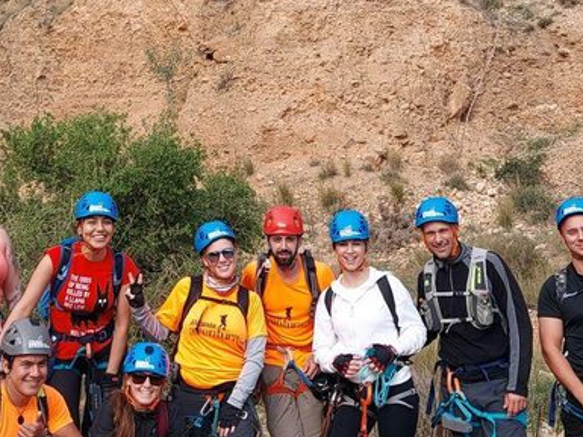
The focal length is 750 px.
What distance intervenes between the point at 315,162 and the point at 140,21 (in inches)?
200

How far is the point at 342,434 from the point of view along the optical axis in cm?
389

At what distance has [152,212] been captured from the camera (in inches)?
362

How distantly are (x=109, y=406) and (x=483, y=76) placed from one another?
13.1m

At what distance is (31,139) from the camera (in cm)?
1000

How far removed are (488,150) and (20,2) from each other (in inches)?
459

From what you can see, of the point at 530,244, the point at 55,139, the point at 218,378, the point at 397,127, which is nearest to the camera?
the point at 218,378

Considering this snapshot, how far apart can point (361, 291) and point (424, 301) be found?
1.11 ft

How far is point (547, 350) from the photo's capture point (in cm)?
382

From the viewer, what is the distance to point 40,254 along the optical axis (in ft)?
27.2

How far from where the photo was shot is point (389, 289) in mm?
4000

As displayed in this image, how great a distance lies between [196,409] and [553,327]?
1846mm

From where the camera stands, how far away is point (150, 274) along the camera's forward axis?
350 inches

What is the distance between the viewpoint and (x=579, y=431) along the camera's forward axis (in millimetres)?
3809

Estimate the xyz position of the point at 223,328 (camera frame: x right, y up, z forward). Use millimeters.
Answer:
(-365, -591, 3951)

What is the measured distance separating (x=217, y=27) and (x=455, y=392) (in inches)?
518

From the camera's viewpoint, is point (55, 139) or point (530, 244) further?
point (530, 244)

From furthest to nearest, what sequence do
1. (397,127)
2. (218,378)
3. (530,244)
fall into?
1. (397,127)
2. (530,244)
3. (218,378)

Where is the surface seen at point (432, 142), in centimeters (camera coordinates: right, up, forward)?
(266, 143, 1482)

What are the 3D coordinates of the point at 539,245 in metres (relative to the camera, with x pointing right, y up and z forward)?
(3.89, -0.45, 12.30)

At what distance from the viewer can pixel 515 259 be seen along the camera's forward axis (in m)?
11.7

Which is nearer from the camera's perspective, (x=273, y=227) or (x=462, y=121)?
(x=273, y=227)

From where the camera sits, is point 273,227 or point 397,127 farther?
point 397,127
